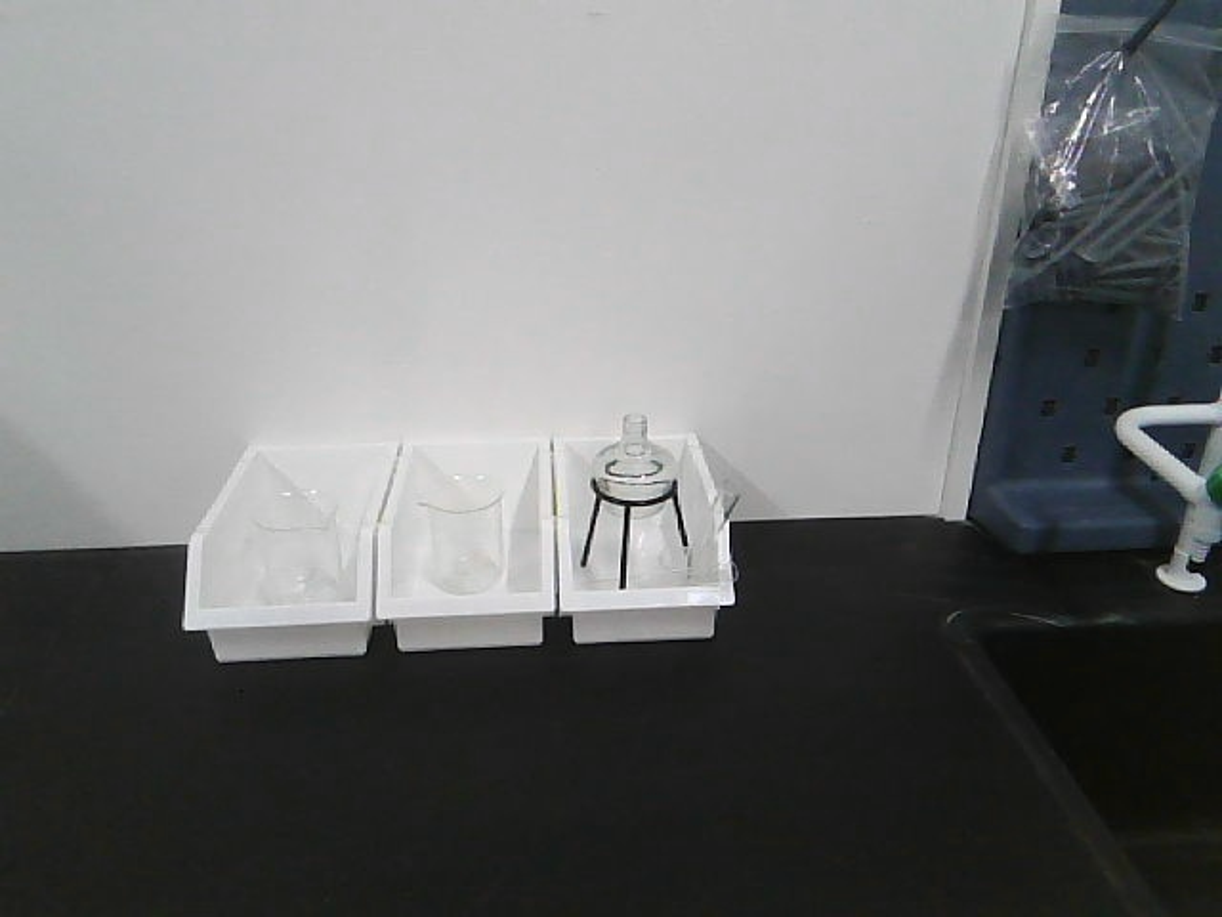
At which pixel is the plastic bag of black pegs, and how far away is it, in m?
(1121, 119), 0.863 m
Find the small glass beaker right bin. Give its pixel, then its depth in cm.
(709, 535), 84.1 cm
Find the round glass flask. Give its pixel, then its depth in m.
(631, 478), 0.873 m
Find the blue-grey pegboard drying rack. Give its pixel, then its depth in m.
(1054, 474), 1.049 m
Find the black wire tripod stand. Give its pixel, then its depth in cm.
(627, 505), 86.6 cm
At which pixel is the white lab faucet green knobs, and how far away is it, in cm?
(1173, 472), 77.3 cm
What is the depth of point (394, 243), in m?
0.909
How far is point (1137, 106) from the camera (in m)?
0.858
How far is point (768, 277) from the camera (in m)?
0.950
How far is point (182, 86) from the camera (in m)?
0.839
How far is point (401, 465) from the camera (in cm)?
95.6
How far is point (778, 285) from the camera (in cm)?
95.2
